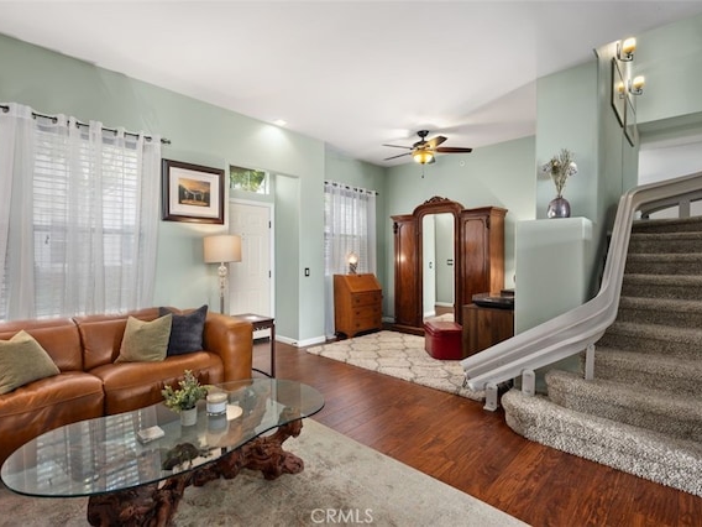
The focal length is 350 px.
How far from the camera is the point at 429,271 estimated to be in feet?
19.3

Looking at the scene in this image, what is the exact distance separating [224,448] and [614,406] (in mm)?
2408

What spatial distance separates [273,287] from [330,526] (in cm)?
390

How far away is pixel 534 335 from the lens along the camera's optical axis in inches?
109

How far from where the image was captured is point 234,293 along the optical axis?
477 cm

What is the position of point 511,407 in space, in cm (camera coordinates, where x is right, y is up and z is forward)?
(116, -105, 262)

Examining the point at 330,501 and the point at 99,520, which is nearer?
the point at 99,520

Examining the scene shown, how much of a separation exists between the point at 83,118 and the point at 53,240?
3.69ft

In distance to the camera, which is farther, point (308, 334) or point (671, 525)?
point (308, 334)

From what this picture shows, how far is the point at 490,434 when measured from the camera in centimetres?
255

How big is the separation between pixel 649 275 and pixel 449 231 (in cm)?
277

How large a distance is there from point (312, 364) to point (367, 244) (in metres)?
2.86

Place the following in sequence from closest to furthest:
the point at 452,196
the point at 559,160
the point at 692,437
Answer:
1. the point at 692,437
2. the point at 559,160
3. the point at 452,196

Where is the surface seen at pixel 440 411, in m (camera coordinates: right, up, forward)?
(0.73, -1.22, 2.94)

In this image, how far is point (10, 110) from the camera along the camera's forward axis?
2641mm

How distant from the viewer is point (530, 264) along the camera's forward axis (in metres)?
3.08

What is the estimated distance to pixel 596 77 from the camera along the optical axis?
3230mm

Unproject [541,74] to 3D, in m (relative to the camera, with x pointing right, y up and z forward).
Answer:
(1.83, 1.81, 3.46)

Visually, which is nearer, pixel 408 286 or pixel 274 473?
pixel 274 473

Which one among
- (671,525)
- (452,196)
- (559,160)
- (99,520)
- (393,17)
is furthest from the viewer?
(452,196)

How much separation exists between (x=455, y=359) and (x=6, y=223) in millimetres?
4444

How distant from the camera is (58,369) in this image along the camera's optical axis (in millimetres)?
2428

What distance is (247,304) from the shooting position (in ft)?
16.2
